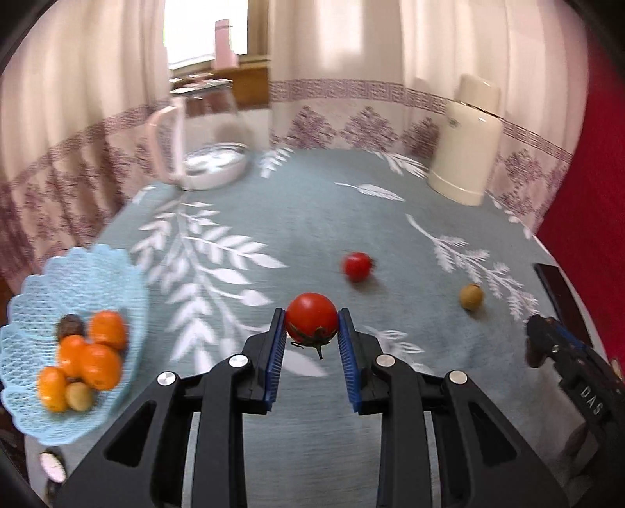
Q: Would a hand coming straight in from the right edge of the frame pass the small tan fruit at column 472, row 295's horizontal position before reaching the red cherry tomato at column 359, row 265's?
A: Yes
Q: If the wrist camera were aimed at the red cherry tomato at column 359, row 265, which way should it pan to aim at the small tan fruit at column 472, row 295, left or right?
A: Right
